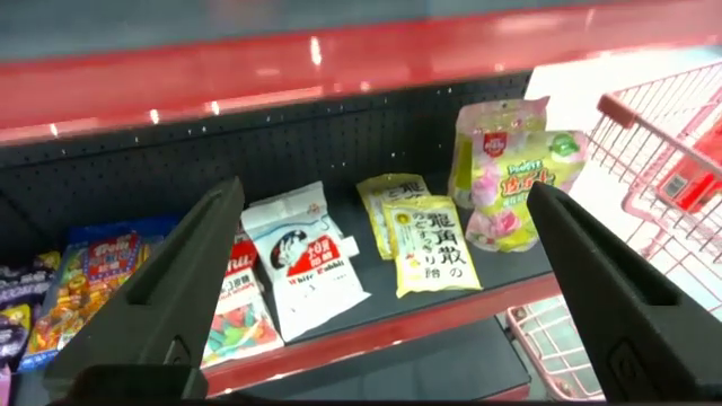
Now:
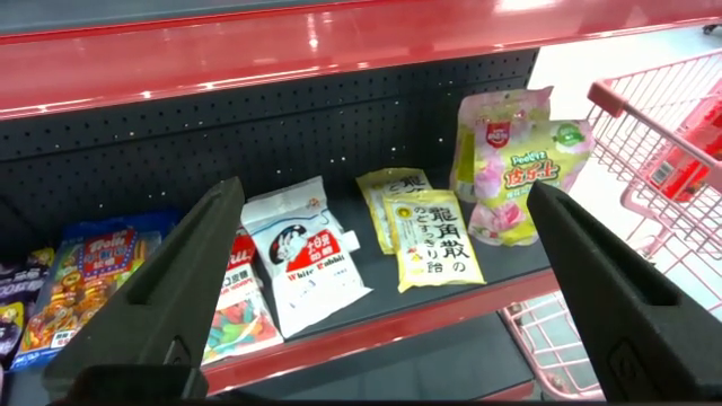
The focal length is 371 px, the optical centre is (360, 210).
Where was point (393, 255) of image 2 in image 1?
[391, 260]
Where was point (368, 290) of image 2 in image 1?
[367, 295]
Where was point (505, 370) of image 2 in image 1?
[502, 372]
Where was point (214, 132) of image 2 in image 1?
[218, 139]
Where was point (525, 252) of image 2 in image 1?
[521, 257]
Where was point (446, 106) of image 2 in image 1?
[444, 114]
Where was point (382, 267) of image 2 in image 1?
[381, 273]
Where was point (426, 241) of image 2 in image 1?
[424, 247]
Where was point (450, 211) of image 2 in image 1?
[448, 217]
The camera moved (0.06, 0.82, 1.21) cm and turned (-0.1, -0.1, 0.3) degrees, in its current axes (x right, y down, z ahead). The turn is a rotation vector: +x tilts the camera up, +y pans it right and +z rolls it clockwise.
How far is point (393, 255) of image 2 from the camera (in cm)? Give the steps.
In image 1: (391, 260)
Lens distortion: small
Without the rotation = (391, 260) rotated by (0.1, 0.1, -0.3) degrees = (392, 259)
Disparity in y = 259 - 255 = 4 px, too small to triangulate
Depth ≈ 58.9 cm
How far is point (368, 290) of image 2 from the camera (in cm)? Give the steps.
In image 1: (367, 295)
Lens distortion: small
Without the rotation = (367, 295) rotated by (0.1, 0.1, -0.3) degrees = (368, 294)
Disparity in y = 294 - 290 = 4 px, too small to triangulate
Depth ≈ 54.0 cm
